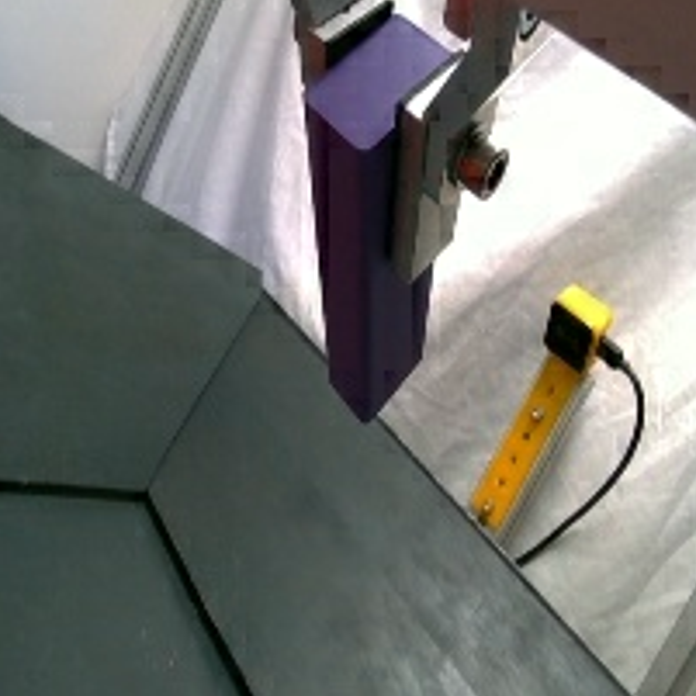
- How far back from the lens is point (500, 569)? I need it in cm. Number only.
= 43.6
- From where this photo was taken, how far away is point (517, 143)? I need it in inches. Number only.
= 23.0
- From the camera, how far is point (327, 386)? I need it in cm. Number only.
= 54.9
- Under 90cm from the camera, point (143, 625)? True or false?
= True.
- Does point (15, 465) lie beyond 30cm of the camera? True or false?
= True.
